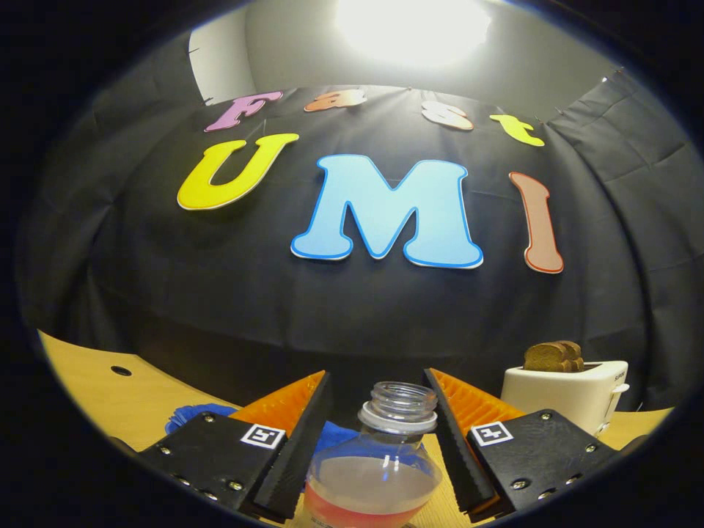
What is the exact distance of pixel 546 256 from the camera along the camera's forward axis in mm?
393

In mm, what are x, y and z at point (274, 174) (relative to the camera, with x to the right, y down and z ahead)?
(-191, -243, 510)

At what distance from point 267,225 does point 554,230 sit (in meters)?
0.668

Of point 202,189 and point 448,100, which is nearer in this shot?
point 202,189

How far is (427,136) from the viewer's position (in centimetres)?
55.0

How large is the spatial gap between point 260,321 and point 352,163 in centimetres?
42.7

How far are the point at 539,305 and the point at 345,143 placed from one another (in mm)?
637

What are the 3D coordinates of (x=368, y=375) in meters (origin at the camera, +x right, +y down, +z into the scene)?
(0.023, 0.208, 0.349)

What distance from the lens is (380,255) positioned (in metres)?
0.409

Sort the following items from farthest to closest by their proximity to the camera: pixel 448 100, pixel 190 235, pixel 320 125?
pixel 448 100
pixel 320 125
pixel 190 235

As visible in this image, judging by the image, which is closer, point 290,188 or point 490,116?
point 290,188

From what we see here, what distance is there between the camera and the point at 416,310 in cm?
37.6

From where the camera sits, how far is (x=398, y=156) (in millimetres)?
511

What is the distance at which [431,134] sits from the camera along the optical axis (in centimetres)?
55.3

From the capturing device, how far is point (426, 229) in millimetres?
421

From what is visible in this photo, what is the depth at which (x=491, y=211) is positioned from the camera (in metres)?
0.435

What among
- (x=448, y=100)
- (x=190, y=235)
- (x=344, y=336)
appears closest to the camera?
(x=344, y=336)

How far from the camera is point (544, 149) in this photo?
1.737 ft

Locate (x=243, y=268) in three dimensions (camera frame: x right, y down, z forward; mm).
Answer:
(-211, 9, 423)

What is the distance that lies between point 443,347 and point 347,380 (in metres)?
0.174

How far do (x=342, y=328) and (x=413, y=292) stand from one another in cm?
13.6

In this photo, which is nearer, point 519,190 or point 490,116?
point 519,190

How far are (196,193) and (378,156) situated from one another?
0.480m
